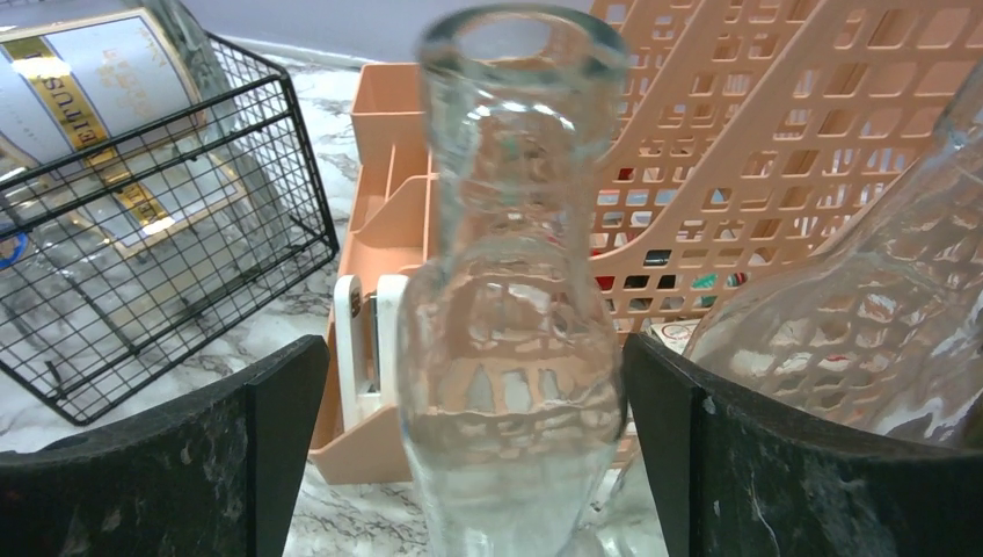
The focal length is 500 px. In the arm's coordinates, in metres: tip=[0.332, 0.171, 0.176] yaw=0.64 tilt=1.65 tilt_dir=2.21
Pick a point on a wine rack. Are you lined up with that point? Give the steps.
Wine rack: at (157, 295)
Spot straight below the gripper: (480, 532)
Gap right in the image ≈ -0.206 m
Gap up in the image ≈ 0.123 m
Image right, in the arm's axes = (cos(yaw), sin(yaw)) = (cos(0.64), sin(0.64)) = (0.802, 0.597)
Image up, in the arm's axes = (-sin(yaw), cos(yaw)) = (-0.597, 0.802)
Move = gap right × image right + gap up × image up = -0.206 × (0.802, 0.597) + 0.123 × (-0.597, 0.802) = (-0.239, -0.024) m
Goal = tip + move = (0.332, 0.171) + (-0.239, -0.024) = (0.093, 0.147) m
Length of the move = √((-0.239)² + (-0.024)²) = 0.240 m
Lined up (within 0.02 m)? 0.240 ≥ 0.02, so no
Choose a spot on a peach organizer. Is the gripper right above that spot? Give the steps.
Peach organizer: at (742, 139)
Spot straight below the gripper: (480, 532)
Gap right in the image ≈ 0.117 m
Gap up in the image ≈ 0.111 m
Image right, in the arm's axes = (cos(yaw), sin(yaw)) = (cos(0.64), sin(0.64)) = (0.802, 0.597)
Image up, in the arm's axes = (-sin(yaw), cos(yaw)) = (-0.597, 0.802)
Move = gap right × image right + gap up × image up = 0.117 × (0.802, 0.597) + 0.111 × (-0.597, 0.802) = (0.028, 0.159) m
Goal = tip + move = (0.332, 0.171) + (0.028, 0.159) = (0.360, 0.330) m
Length of the move = √(0.028² + 0.159²) = 0.161 m
Lined up (within 0.02 m)? 0.161 ≥ 0.02, so no
